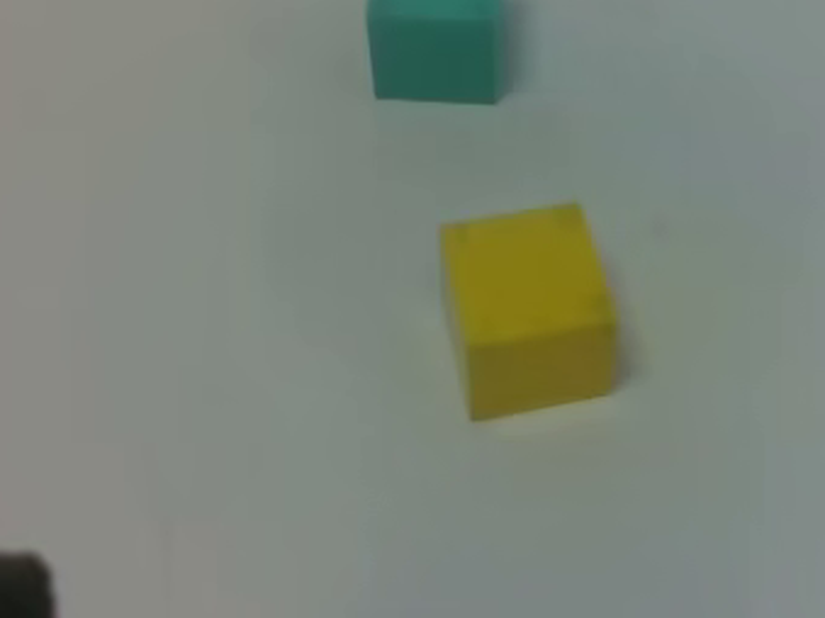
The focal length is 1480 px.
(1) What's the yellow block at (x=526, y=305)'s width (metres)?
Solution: roughly 0.044 m
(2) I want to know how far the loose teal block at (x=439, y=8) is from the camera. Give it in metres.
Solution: roughly 0.471 m
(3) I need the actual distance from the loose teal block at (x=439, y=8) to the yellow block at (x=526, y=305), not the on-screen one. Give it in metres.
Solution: roughly 0.121 m
